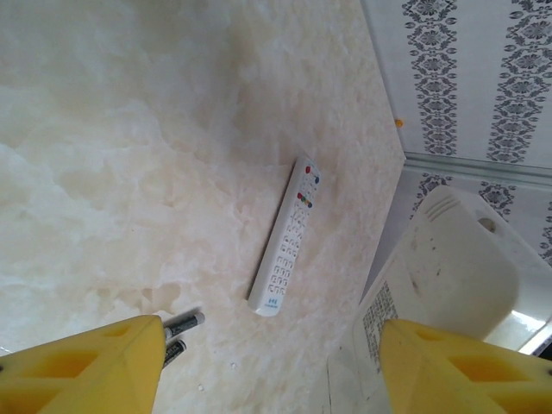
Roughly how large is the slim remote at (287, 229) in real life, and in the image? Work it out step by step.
True span ~ 18.3 cm
Edges: (259, 315), (311, 160)
Apparent span = sqrt((311 - 259)**2 + (315 - 160)**2) = 163 px
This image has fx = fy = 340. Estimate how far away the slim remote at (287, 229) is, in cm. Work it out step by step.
Distance = focal length * true span / apparent span = 340 * 18.3 / 163 = 38.2 cm
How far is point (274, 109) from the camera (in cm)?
34.2
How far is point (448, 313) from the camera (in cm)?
8.8
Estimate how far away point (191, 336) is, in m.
0.310
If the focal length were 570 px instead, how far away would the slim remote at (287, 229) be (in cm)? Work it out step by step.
Distance = focal length * true span / apparent span = 570 * 18.3 / 163 = 64.0 cm
